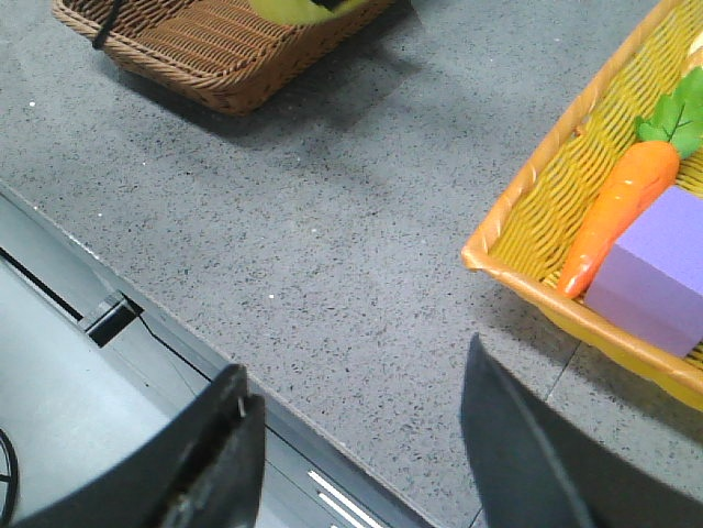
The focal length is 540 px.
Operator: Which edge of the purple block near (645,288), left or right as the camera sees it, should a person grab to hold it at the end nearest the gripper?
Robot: left
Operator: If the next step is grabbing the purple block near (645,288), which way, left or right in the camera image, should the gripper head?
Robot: right
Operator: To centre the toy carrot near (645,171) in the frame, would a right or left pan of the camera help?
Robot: right
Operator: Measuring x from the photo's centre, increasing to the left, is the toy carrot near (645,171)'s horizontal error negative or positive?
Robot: negative
